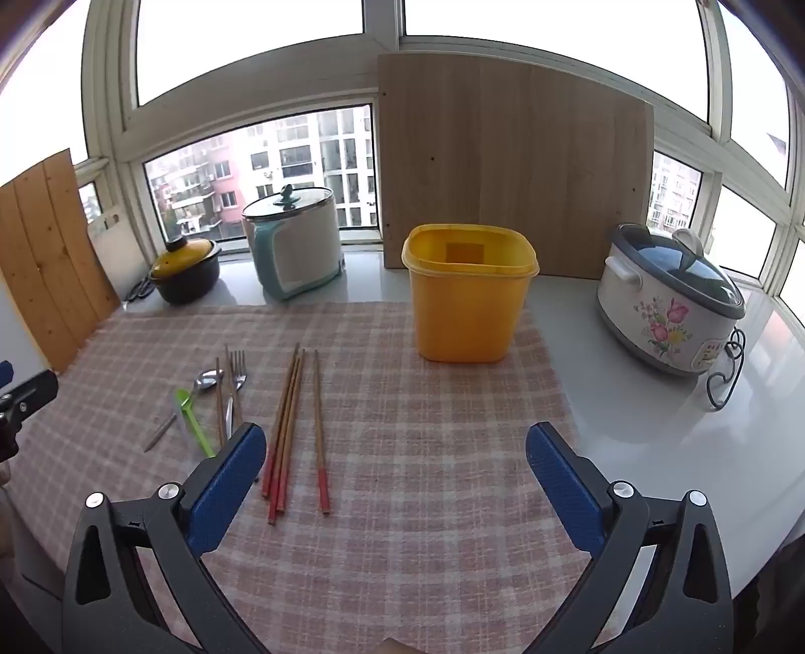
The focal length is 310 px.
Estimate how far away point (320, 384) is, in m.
0.36
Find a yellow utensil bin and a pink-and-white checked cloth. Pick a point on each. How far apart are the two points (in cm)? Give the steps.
Yellow utensil bin: at (471, 273), depth ≈ 28.3 cm
Pink-and-white checked cloth: at (443, 548), depth ≈ 21.4 cm
Offset across the image ≈ 24.1 cm
Depth offset = 28.3 - 21.4 = 6.9 cm
Straight-line distance = sqrt(offset across the image^2 + depth offset^2) = sqrt(24.1^2 + 6.9^2) = 25.1 cm
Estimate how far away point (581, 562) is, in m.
0.18
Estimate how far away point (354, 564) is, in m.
0.21
